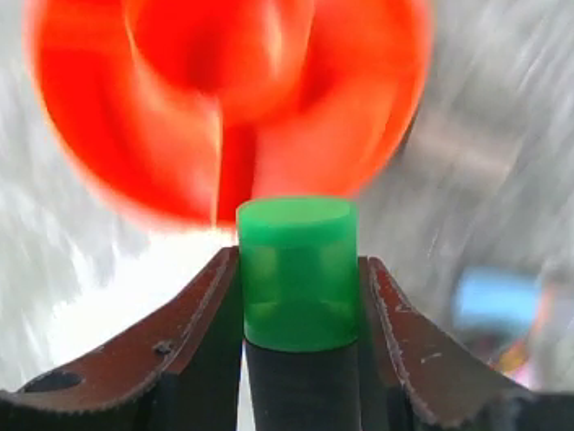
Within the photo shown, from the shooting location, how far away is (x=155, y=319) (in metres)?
0.102

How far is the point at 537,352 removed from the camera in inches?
13.04

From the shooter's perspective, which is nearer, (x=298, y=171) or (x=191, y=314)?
(x=191, y=314)

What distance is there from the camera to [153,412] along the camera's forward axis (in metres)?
0.072

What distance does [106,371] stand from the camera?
0.266 ft

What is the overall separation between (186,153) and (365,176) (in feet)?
0.245

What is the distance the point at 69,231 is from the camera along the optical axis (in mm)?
343

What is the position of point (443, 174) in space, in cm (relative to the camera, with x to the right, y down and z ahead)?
(8.3, -2.2, 33.4)

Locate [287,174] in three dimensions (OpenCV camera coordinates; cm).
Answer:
(0.0, -1.8, 28.6)

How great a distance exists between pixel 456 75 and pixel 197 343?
281mm

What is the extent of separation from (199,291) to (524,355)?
0.757 feet

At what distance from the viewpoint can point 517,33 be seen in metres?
0.335

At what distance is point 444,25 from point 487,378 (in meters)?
0.294

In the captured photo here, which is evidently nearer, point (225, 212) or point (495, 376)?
point (495, 376)

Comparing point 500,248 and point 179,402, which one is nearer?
point 179,402

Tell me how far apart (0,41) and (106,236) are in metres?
0.120

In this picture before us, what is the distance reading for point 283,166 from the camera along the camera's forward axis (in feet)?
0.944

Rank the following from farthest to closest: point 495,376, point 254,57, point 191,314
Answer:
point 254,57, point 191,314, point 495,376

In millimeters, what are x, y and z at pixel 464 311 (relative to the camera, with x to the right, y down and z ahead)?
(89, 48, 314)

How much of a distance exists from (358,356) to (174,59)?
16.1 centimetres

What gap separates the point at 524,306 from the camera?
0.314 m

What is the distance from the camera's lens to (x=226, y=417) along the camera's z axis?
11.7cm

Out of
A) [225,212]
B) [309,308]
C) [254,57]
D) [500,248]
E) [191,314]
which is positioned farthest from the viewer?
[500,248]
